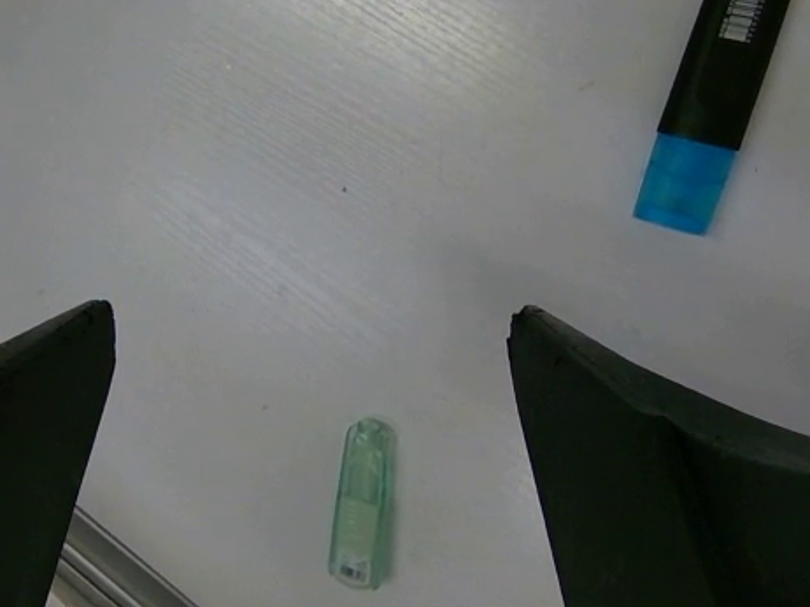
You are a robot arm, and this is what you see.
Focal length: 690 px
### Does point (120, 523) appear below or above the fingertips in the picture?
below

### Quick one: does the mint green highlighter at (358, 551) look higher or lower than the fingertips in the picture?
lower

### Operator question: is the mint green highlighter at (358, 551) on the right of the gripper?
yes

